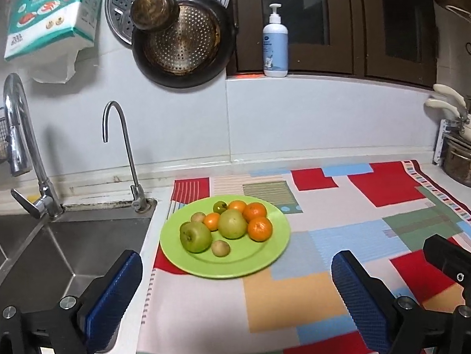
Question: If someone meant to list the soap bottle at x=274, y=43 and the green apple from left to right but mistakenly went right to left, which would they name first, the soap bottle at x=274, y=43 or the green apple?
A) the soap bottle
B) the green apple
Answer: A) the soap bottle

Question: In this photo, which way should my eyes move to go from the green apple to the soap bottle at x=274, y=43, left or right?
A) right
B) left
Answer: A) right

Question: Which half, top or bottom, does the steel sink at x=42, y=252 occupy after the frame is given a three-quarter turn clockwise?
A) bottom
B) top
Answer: A) bottom

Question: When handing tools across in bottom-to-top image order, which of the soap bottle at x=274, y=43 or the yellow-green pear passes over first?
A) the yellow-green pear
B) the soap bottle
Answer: A) the yellow-green pear

